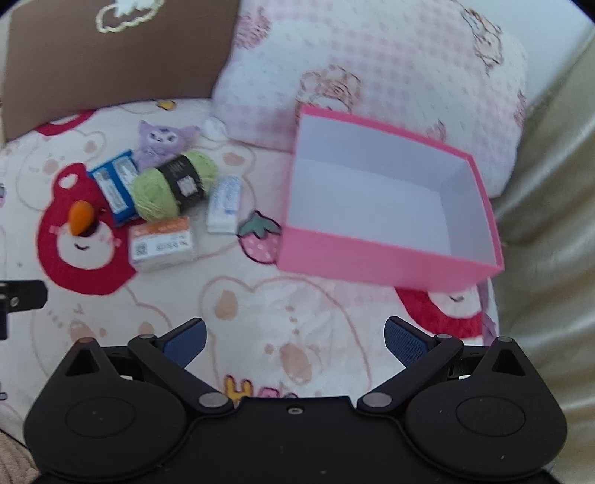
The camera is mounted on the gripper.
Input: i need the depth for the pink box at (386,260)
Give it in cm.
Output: 29.4 cm.
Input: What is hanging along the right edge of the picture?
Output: A shiny beige curtain
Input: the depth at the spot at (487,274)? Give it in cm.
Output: 29.7 cm.
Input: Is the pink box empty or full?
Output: The pink box is empty.
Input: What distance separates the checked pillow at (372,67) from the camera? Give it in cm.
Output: 36.0 cm.
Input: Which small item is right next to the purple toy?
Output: The green yarn with a black band is right next to the purple toy.
